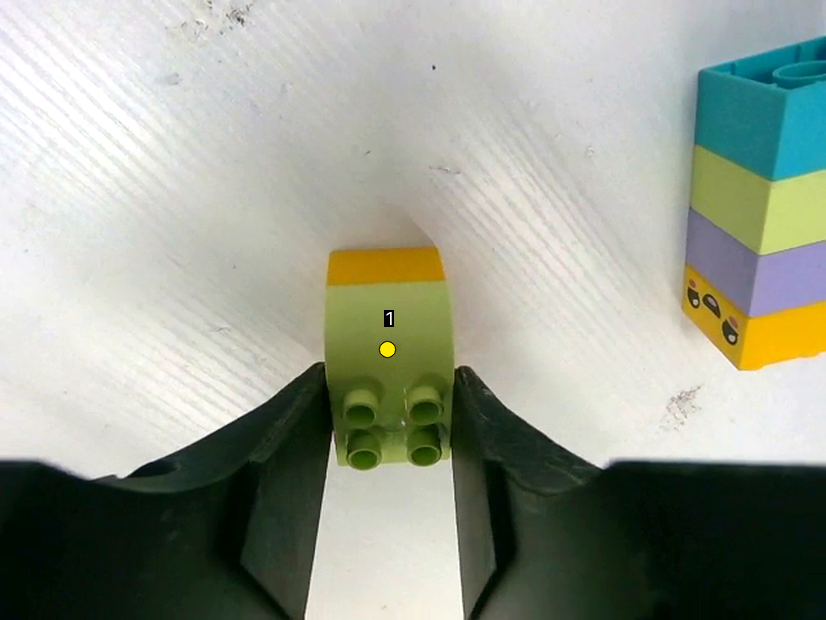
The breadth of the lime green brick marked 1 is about 3.1 centimetres.
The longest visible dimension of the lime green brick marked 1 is 4.9 centimetres.
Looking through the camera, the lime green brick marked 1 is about 12.4 centimetres away.
